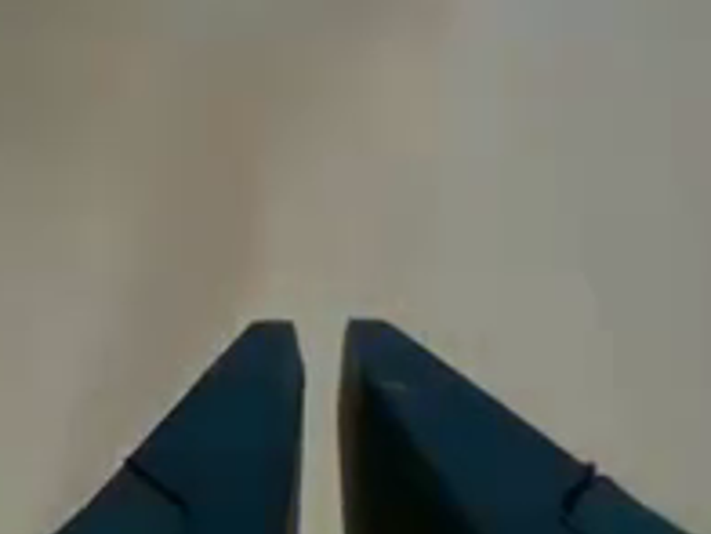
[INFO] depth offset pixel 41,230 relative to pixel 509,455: 263 mm
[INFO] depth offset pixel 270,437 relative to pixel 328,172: -244 mm
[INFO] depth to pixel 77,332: 324 mm
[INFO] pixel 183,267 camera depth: 325 mm
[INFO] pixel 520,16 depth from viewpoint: 330 mm
